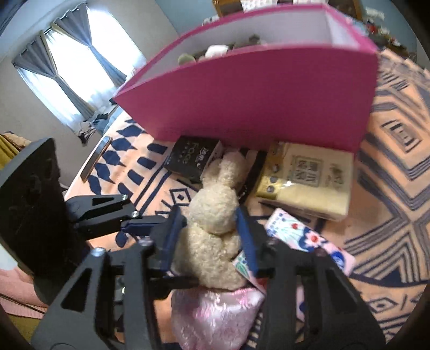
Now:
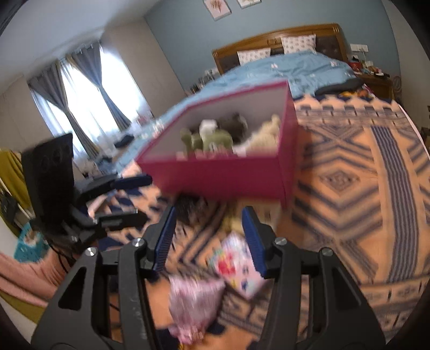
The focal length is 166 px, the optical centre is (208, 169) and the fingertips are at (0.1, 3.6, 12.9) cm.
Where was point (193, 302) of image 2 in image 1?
[210, 328]
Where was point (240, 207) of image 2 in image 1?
[288, 158]
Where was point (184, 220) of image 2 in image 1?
[188, 175]
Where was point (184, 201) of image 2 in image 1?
[188, 146]
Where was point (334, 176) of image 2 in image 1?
[398, 130]
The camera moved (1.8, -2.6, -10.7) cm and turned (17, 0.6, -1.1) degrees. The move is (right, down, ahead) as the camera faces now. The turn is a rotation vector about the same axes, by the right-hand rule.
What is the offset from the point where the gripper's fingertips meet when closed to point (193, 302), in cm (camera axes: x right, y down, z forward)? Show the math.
In image 1: (210, 328)
Lens distortion: too large to triangulate
Estimated depth ≈ 14.4 cm
Right of the camera ≈ -1.7 cm
Down from the camera ≈ 15.2 cm
From the fingertips = (right, down, depth) − fingertips = (-1.7, 15.2, 14.4) − (0.1, 3.6, 12.9) = (-1.8, 11.6, 1.5) cm
Between the fingers? no
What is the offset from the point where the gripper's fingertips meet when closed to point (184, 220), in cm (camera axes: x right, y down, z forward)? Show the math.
In image 1: (188, 175)
Lens distortion: small
With the camera's turn undone = (188, 175) rotated by (-17, -0.6, 1.1) degrees = (184, 226)
Disparity in y = 226 − 220 = 6 px, too small to triangulate
Estimated depth ≈ 27.7 cm
Right of the camera ≈ -4.2 cm
Down from the camera ≈ 8.8 cm
From the fingertips = (right, down, depth) − fingertips = (-4.2, 8.8, 27.7) − (0.1, 3.6, 12.9) = (-4.3, 5.2, 14.8) cm
Between the fingers? no
